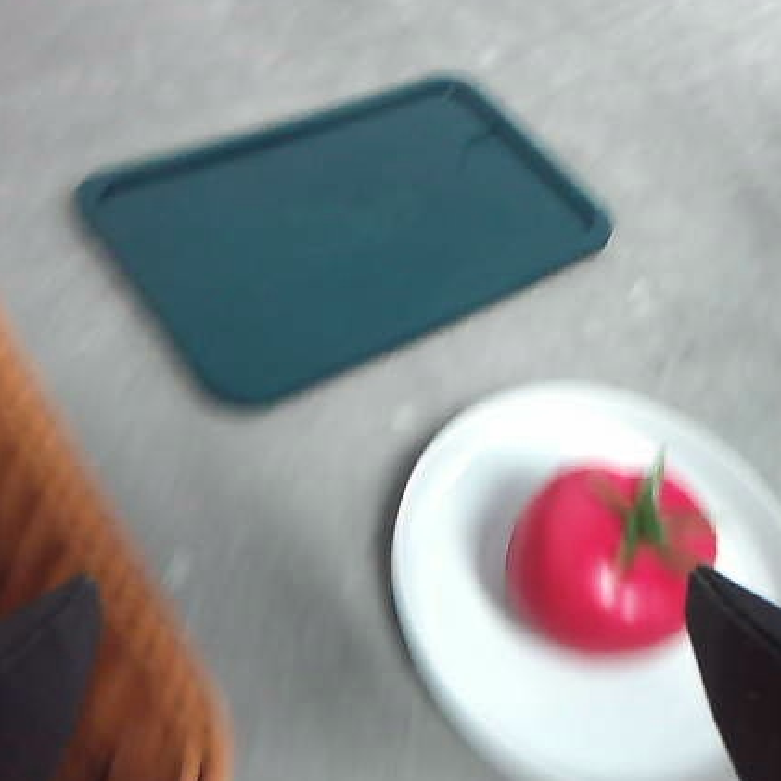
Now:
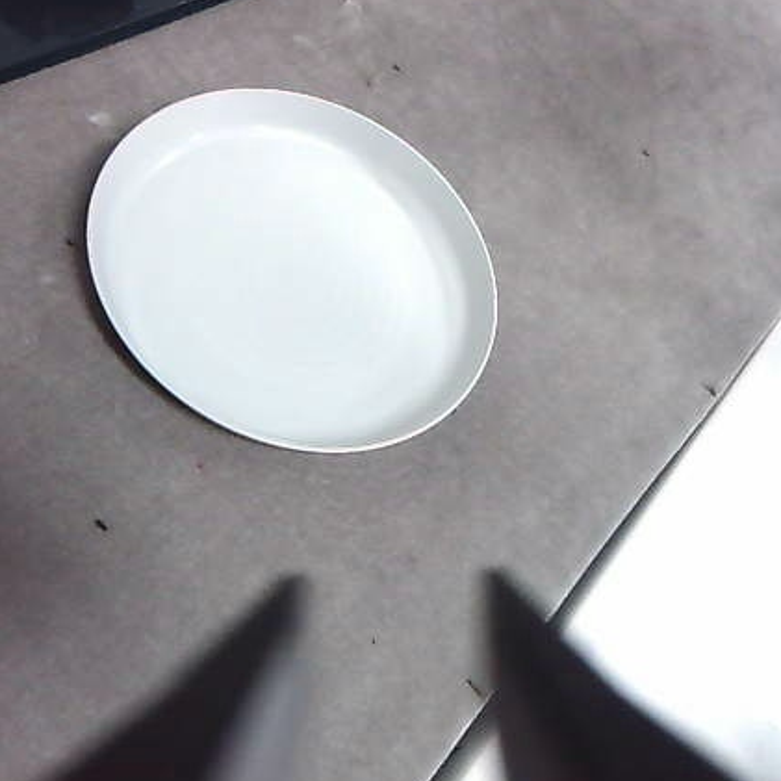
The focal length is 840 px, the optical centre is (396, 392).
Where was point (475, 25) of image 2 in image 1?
[769, 299]
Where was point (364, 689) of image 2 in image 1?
out of view
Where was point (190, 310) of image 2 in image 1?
[486, 626]
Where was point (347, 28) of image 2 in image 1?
[637, 312]
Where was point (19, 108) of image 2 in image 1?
[333, 409]
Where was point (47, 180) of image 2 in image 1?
[354, 481]
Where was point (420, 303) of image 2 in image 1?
hidden
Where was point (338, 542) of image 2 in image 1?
out of view
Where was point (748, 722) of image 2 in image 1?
out of view
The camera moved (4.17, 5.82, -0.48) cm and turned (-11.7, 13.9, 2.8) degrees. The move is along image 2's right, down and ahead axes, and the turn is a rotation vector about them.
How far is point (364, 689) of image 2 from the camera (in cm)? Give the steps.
Match in image 1: out of view, so can't triangulate
Depth by eye ≈ 32.2 cm
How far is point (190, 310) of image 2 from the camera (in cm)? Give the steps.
Match in image 1: (486, 626)
Lens distortion: small
With the camera's turn undone = (486, 626) rotated by (11.7, -13.9, -2.8) degrees = (288, 449)
Disparity in y = 449 - 310 = 139 px
Pixels from centre = 449 - 392 = 57 px
Depth = (focal length · move down - pixels from centre · move ahead) / disparity = (840 · 5.82 - 57 · (-0.48)) / 139 = (4888.8 - (-27.36)) / 139 = 4916.16 / 139 = 35.4 cm
